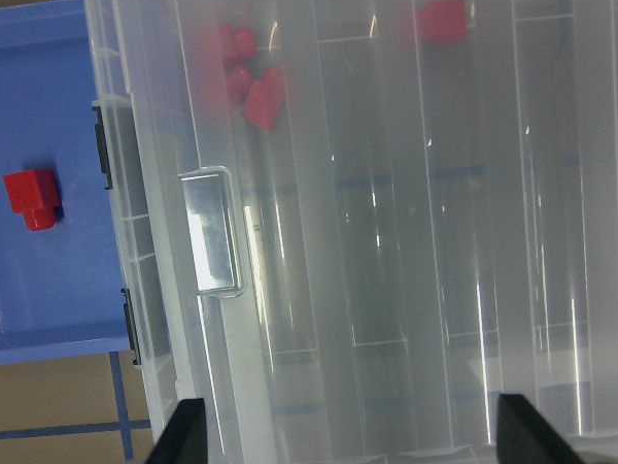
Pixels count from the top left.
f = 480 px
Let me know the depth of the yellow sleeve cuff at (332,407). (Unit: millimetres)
not in this picture
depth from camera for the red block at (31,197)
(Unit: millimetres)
about 459 millimetres
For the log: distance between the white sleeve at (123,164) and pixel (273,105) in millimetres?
not in this picture
